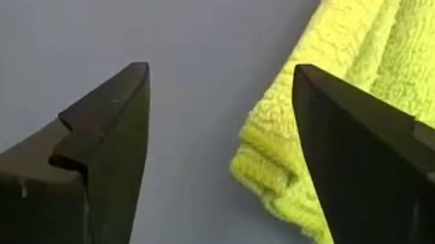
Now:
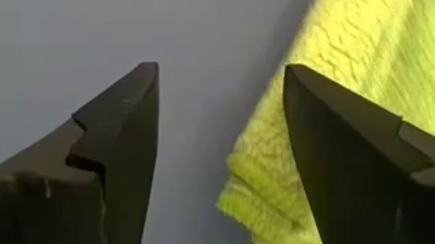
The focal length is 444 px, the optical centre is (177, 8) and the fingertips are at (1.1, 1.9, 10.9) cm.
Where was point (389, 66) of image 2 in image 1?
[375, 68]
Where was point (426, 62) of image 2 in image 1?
[405, 66]
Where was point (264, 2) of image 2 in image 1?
[274, 11]
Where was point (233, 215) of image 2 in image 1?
[242, 178]
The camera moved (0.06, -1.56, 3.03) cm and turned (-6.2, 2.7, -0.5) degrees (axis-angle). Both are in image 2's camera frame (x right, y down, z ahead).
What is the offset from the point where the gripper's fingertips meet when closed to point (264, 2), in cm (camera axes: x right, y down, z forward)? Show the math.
Same point in image 1: (274, 11)
Lens distortion: small
Without the rotation = (274, 11) rotated by (6.2, -2.7, 0.5) degrees = (253, -36)
Parallax in y = -36 - 2 = -38 px
Pixels from centre = -36 - 8 = -44 px
Depth = (focal length × move down - pixels from centre × move ahead) / parallax = (444 × (-1.56) - (-44) × 3.03) / (-38) = (-692.64 - (-133.32)) / (-38) = -559.32 / (-38) = 14.7 cm
Right of the camera = (x - centre x) × depth / focal length = (264 - 177) × 14.7 / 444 = 2.9 cm
Down from the camera = (y - centre y) × depth / focal length = (2 - 8) × 14.7 / 444 = -0.2 cm
Offset = (right, down, depth) - fingertips = (2.9, -0.2, 14.7) - (1.1, 1.9, 10.9) = (1.8, -2.1, 3.8) cm
Between the fingers? no
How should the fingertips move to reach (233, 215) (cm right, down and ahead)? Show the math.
Same point in image 1: (242, 178)
Lens distortion: small
Without the rotation = (242, 178) rotated by (6.2, -2.7, 0.5) degrees = (218, 125)
Parallax in y = 125 - 215 = -90 px
Pixels from centre = 125 - 8 = 117 px
Depth = (focal length × move down - pixels from centre × move ahead) / parallax = (444 × (-1.56) - 117 × 3.03) / (-90) = (-692.64 - 354.51) / (-90) = -1047.15 / (-90) = 11.6 cm
Right of the camera = (x - centre x) × depth / focal length = (233 - 177) × 11.6 / 444 = 1.5 cm
Down from the camera = (y - centre y) × depth / focal length = (215 - 8) × 11.6 / 444 = 5.4 cm
Offset = (right, down, depth) - fingertips = (1.5, 5.4, 11.6) - (1.1, 1.9, 10.9) = (0.4, 3.5, 0.7) cm
Between the fingers? no
